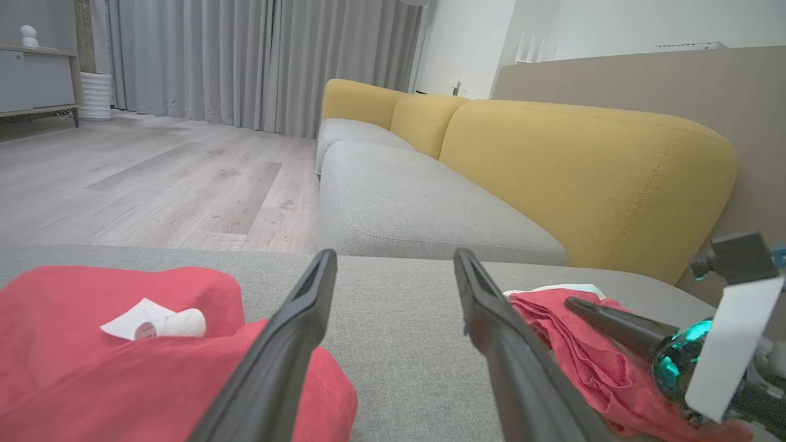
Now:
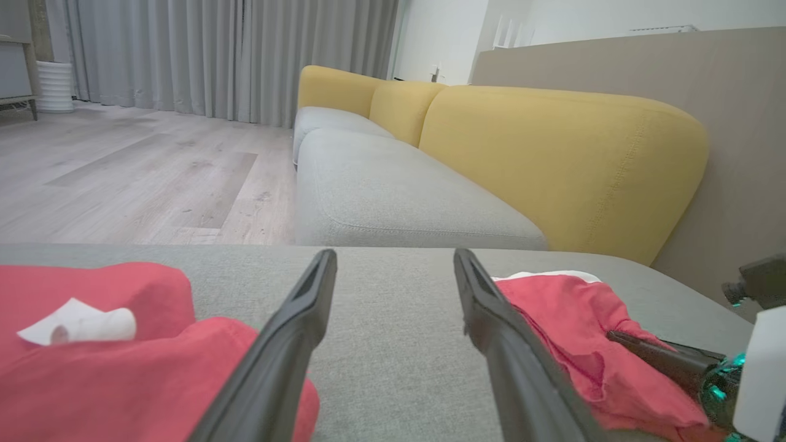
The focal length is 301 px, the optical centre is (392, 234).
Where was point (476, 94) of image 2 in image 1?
[496, 108]
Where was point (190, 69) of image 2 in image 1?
[220, 81]
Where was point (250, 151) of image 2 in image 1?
[275, 160]
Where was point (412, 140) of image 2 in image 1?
[432, 153]
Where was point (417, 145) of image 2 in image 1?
[438, 157]
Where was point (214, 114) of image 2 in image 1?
[241, 124]
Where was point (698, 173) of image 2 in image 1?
[726, 191]
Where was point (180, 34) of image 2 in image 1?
[213, 48]
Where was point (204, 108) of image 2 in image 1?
[232, 118]
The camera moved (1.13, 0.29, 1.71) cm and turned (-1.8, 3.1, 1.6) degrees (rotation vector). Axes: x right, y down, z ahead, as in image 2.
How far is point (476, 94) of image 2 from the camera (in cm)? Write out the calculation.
Same point in image 1: (496, 108)
Lens distortion: small
With the camera's turn undone = (496, 108) rotated by (1.8, -3.1, -1.6) degrees = (476, 96)
Disparity in y = 96 - 94 = 2 px, too small to triangulate
Estimated depth ≈ 119.4 cm
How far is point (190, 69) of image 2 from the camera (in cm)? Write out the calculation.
Same point in image 1: (220, 81)
Lens distortion: small
With the camera's turn undone = (220, 81) rotated by (1.8, -3.1, -1.6) degrees = (190, 69)
Disparity in x = 190 - 190 = 0 px, too small to triangulate
Estimated depth ≈ 271.7 cm
